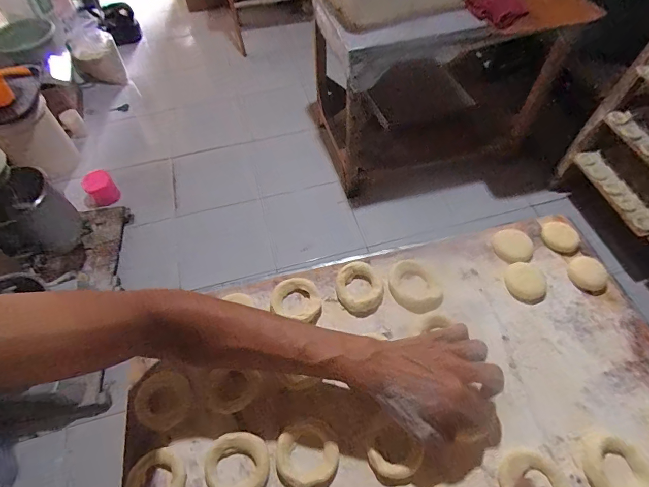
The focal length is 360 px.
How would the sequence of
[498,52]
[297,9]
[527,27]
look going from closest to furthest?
[527,27] → [498,52] → [297,9]

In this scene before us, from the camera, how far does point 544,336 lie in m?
0.437

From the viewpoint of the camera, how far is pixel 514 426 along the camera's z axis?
1.273 feet

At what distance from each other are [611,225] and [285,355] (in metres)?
1.813

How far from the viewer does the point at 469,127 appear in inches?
63.17

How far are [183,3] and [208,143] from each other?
0.772 meters

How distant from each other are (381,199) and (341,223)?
0.749 ft

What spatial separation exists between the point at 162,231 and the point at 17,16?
1.077 m

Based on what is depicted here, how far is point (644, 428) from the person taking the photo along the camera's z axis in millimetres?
381

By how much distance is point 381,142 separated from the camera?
1.621 m

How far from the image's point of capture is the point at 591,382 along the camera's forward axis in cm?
40.9

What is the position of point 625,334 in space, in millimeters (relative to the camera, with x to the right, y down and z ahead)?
(360, 108, 436)

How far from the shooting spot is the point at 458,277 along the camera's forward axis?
0.480m

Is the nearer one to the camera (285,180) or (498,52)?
(498,52)

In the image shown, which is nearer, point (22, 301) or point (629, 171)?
point (22, 301)

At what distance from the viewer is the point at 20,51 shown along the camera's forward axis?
1.609 m

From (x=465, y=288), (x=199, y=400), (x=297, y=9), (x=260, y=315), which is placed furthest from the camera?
(x=297, y=9)

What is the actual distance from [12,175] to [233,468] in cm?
120.0

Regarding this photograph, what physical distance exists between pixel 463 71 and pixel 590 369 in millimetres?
1303

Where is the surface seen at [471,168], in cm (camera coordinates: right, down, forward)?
(73.4, -37.7, 182.2)

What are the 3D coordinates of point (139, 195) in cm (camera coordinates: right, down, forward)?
(-87.9, -22.6, 173.3)

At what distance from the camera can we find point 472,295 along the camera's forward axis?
18.44 inches

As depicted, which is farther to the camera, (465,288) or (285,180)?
(285,180)
